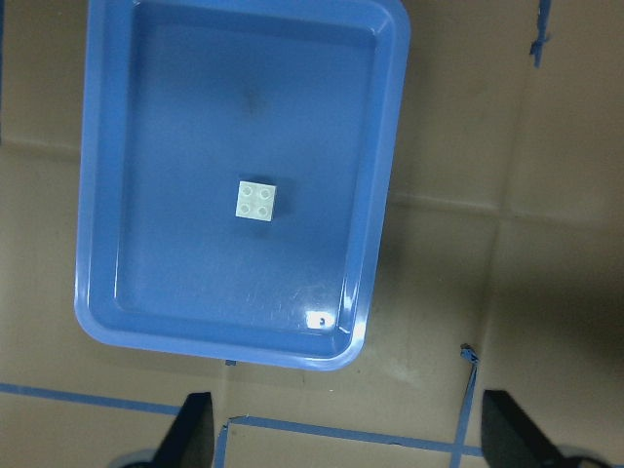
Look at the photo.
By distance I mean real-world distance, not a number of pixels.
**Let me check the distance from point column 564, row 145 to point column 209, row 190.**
34.2 centimetres

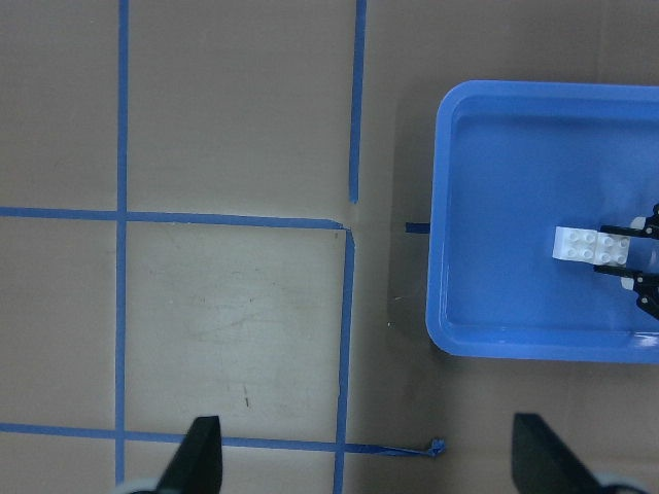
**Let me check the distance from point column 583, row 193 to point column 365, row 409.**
31.7 centimetres

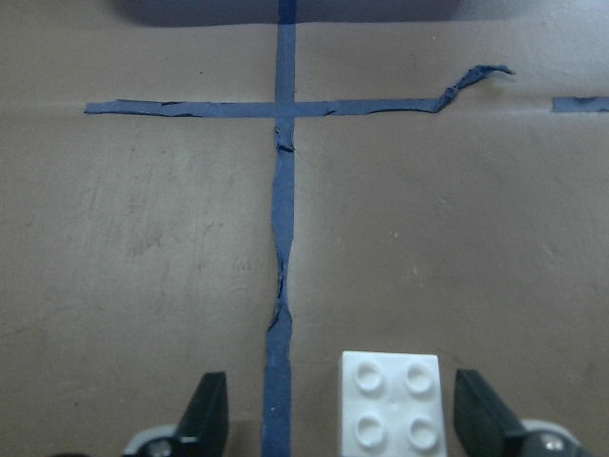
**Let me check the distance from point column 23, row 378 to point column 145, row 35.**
18.8 centimetres

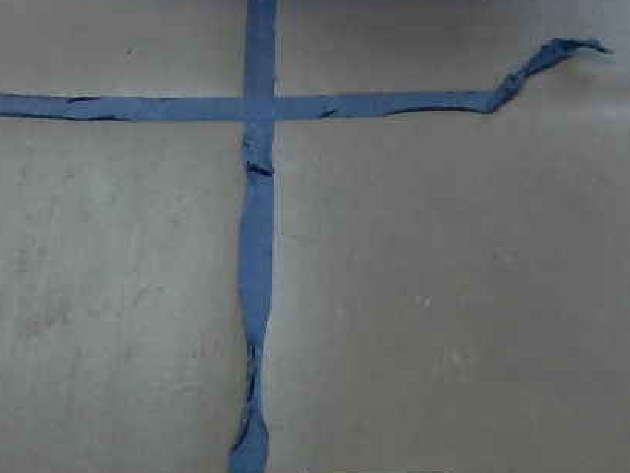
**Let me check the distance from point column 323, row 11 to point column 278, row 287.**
11.2 centimetres

